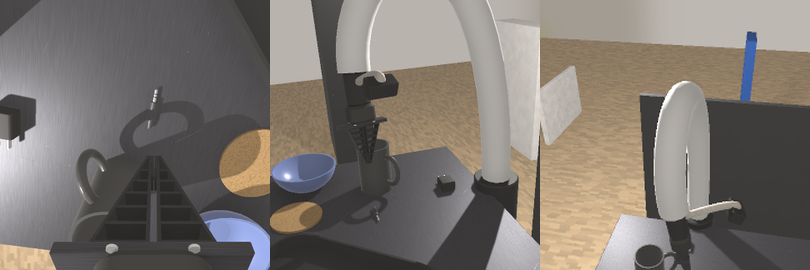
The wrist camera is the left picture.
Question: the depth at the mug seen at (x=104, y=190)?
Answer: 8.6 inches.

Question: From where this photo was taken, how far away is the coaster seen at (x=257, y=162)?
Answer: 10.4 inches.

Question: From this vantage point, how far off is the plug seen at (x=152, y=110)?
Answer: 9.7 inches.

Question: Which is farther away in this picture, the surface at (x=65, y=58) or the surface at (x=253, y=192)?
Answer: The surface at (x=253, y=192).

